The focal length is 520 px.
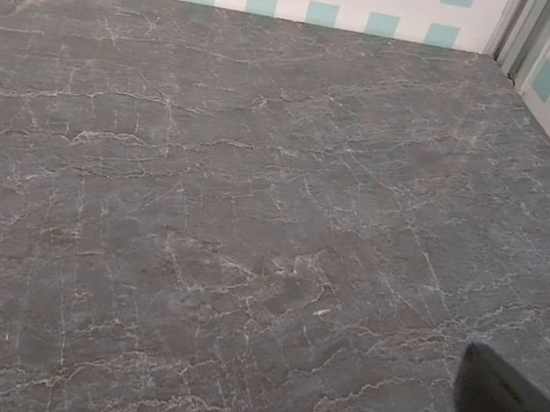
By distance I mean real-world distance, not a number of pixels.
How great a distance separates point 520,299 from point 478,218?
51 mm

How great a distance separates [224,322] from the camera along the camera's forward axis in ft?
0.814

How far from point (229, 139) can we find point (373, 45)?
197 mm

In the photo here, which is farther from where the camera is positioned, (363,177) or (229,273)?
(363,177)

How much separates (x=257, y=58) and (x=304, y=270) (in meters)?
0.183

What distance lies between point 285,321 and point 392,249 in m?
0.079

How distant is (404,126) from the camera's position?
0.386 metres

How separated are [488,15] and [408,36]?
0.074 meters

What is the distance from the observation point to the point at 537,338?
291 mm

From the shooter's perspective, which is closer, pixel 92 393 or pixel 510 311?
pixel 92 393

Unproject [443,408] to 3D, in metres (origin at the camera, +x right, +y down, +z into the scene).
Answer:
(0.068, 0.075, 0.253)

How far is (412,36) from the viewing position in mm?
521

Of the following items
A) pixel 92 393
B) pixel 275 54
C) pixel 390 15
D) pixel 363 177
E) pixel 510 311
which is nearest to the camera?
pixel 92 393

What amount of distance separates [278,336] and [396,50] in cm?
29.4

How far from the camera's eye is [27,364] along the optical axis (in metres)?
0.212

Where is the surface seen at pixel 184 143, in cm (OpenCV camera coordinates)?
(-5.6, -3.7, 31.5)

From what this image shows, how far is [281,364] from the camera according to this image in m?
0.243

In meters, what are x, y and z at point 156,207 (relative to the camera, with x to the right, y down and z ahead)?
(-0.063, 0.000, 0.278)

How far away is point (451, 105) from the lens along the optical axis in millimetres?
418

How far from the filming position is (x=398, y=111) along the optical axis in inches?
15.59

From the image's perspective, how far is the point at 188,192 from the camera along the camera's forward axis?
292mm

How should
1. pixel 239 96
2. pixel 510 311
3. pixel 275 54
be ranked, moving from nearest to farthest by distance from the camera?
pixel 510 311 < pixel 239 96 < pixel 275 54

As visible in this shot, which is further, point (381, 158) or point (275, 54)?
point (275, 54)
